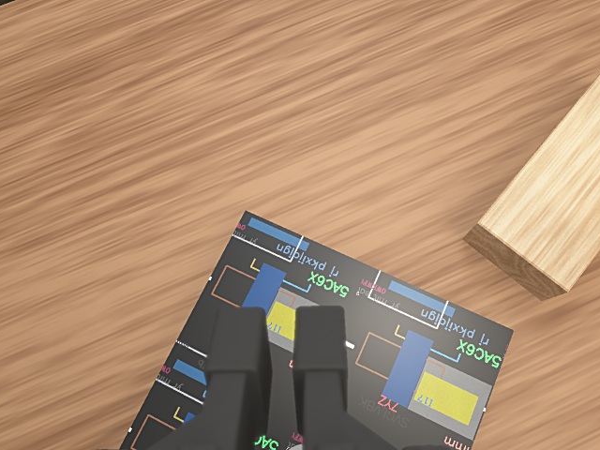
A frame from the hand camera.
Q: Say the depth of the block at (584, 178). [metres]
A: 0.25 metres.
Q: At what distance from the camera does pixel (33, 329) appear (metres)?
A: 0.28 metres.
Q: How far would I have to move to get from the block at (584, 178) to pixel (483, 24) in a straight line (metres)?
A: 0.13 metres.
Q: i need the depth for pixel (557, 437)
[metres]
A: 0.25 metres.
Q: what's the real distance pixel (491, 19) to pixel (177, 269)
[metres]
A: 0.25 metres.
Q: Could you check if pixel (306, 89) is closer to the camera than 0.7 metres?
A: Yep.
